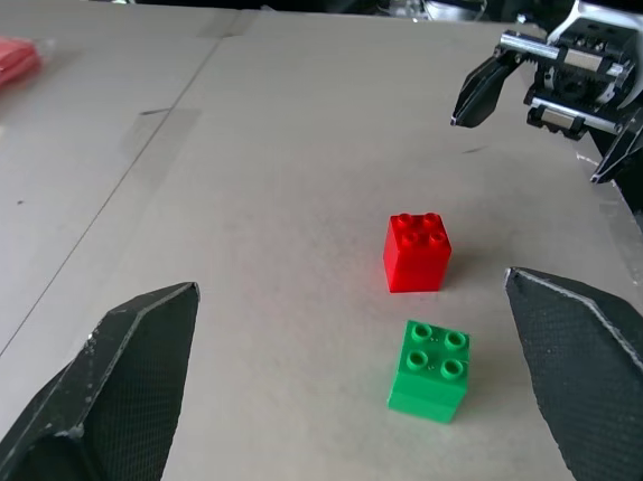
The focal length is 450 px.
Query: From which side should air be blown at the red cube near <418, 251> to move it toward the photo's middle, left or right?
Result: Right
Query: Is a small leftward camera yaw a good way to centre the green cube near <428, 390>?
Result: No
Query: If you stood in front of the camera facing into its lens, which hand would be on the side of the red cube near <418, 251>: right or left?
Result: Left
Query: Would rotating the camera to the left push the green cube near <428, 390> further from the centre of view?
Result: Yes
